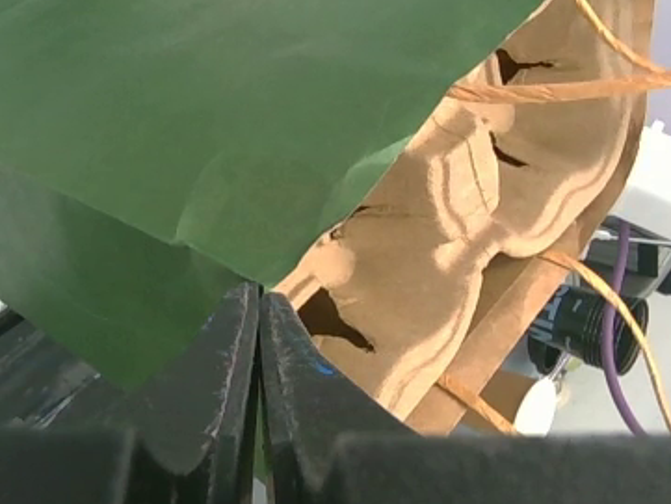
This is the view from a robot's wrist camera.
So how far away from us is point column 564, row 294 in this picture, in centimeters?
Approximately 86.1 centimeters
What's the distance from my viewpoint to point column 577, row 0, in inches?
Approximately 10.7 inches
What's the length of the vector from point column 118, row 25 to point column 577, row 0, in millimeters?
Approximately 168 millimeters
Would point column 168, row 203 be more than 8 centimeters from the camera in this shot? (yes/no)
Yes
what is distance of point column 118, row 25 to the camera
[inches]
Approximately 9.9 inches
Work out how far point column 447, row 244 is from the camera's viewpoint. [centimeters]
Approximately 25.3 centimeters
